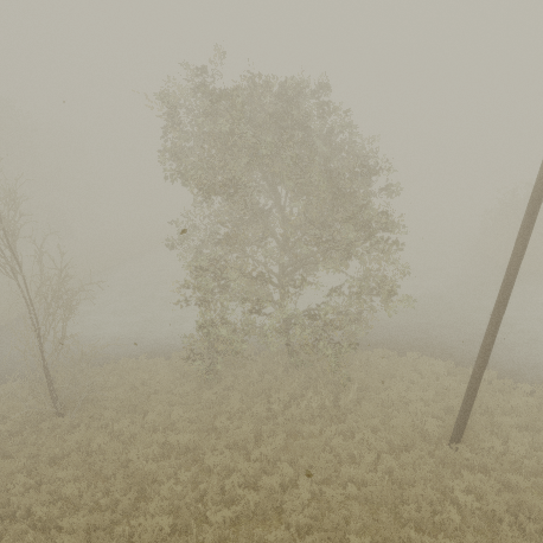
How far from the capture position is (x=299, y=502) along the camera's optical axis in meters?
9.33

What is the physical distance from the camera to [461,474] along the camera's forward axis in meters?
9.73

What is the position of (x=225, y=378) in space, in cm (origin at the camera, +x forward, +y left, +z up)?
(1498, 169, -413)

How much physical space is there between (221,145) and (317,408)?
30.1ft

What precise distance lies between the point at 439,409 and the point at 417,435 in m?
1.96

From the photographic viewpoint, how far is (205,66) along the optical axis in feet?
40.9

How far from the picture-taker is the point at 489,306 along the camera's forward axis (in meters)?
21.0

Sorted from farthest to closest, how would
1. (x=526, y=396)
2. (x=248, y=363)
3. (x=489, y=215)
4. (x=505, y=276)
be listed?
(x=489, y=215)
(x=248, y=363)
(x=526, y=396)
(x=505, y=276)

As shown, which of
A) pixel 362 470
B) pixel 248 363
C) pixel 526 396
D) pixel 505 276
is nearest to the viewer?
pixel 505 276

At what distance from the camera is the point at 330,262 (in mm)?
12457

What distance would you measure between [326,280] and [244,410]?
17.7 meters

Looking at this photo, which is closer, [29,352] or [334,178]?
[334,178]

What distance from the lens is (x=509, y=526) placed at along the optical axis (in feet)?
24.5

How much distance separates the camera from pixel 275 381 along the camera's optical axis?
14471 mm

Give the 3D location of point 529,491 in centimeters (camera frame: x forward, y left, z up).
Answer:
(826, -592, -503)

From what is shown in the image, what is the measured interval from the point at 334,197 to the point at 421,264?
22158mm

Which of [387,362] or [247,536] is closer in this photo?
[247,536]

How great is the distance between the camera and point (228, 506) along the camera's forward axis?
31.7 feet

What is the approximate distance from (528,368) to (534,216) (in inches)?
400

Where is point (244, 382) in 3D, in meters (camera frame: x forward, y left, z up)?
(14.43, 0.93, -4.13)

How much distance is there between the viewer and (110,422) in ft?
43.4

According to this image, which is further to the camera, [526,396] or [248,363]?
[248,363]

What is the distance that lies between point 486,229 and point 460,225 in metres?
14.5
